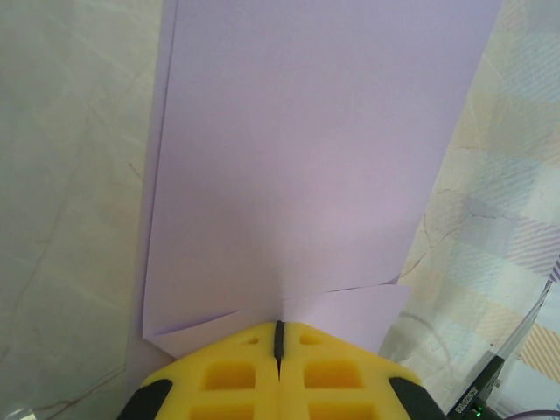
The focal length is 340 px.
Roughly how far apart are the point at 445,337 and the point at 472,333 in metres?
0.073

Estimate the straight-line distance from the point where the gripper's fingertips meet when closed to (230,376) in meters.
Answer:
0.023

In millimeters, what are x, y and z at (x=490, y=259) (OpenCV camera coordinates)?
(142, 32, 224)

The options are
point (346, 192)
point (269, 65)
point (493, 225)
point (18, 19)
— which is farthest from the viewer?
point (493, 225)

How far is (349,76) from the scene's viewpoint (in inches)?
2.99

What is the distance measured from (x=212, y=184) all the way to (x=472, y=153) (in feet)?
0.392

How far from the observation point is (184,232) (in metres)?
0.063

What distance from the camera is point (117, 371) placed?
0.213 ft

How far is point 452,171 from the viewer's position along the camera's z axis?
0.132 metres

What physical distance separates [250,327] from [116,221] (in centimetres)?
4.6

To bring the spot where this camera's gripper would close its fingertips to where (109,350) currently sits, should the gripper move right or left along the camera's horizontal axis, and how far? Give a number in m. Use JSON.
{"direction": "left", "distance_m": 0.031}

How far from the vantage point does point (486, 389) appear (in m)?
0.401

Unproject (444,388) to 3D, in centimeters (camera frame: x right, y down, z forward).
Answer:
(14.2, 14.9, 28.5)

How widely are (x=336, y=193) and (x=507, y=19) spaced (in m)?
0.091

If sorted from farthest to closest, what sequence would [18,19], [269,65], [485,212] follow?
[485,212], [269,65], [18,19]

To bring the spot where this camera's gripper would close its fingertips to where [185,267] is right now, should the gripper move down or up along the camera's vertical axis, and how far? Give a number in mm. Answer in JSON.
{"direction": "up", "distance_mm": 24}

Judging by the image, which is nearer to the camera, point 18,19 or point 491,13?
point 18,19

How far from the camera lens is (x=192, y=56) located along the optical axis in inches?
2.06

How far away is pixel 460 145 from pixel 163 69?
0.116 m

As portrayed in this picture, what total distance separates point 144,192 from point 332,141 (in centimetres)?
4.5

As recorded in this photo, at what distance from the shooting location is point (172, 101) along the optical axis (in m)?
0.053

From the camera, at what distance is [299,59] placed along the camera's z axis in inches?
2.58

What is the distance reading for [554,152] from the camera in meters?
0.230

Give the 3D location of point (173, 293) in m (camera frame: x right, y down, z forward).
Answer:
(-0.020, 0.016, 0.067)

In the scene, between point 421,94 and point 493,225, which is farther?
point 493,225

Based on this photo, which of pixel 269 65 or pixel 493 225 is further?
pixel 493 225

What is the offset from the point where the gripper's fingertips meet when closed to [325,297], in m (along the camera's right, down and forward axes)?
(0.015, -0.009, 0.011)
